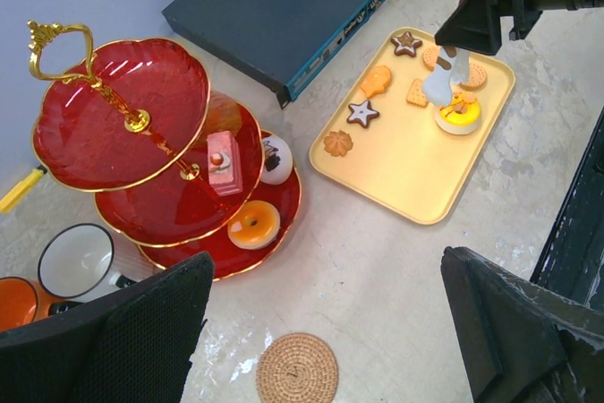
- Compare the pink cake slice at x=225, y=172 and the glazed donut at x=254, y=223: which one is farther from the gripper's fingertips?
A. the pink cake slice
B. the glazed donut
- B
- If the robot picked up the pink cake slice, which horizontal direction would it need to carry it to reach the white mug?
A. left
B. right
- A
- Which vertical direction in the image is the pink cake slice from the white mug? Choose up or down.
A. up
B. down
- A
